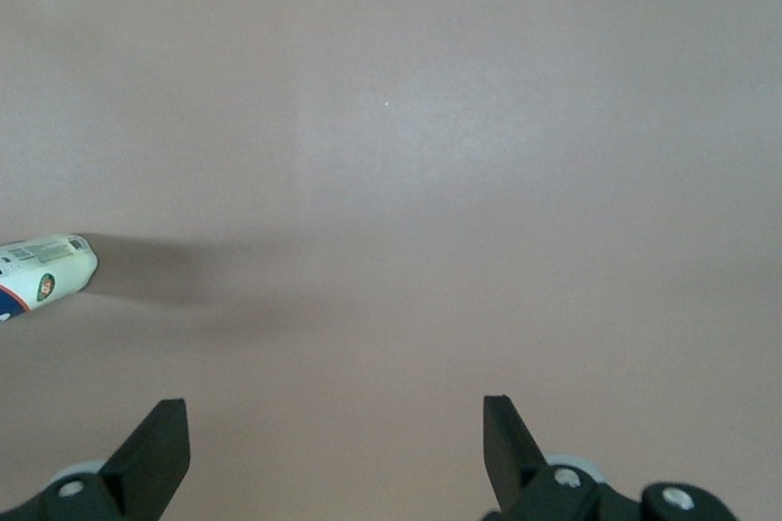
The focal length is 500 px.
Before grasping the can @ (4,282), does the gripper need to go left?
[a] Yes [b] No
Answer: a
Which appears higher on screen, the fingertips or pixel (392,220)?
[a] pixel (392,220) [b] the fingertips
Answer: a
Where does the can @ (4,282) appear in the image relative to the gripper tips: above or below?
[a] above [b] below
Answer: a
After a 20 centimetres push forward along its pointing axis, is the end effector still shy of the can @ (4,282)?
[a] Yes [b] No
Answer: a
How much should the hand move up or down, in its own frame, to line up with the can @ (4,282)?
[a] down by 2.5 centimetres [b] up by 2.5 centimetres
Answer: a
